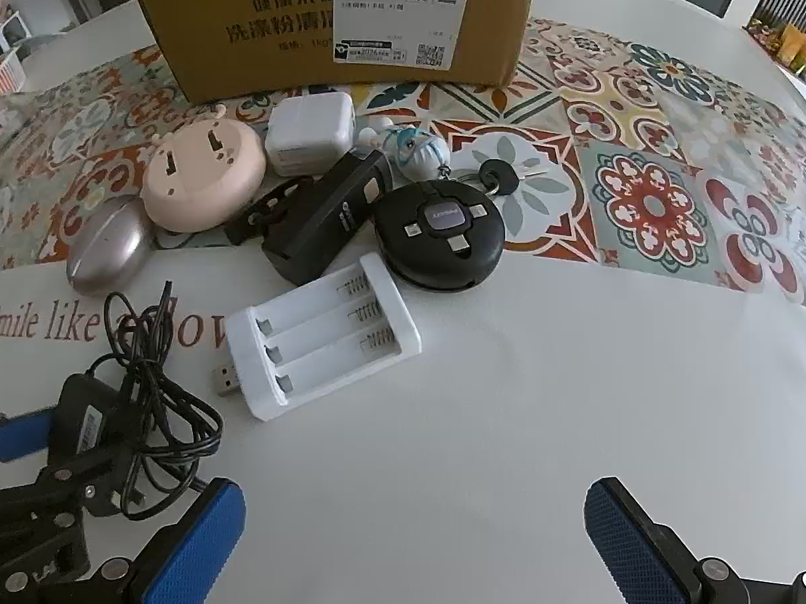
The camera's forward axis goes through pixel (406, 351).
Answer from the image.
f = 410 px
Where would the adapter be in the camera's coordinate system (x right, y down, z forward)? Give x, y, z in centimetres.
(-14.3, 2.0, 13.3)

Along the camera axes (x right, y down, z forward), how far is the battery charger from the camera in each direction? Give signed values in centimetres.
(-3.8, -1.1, 17.2)

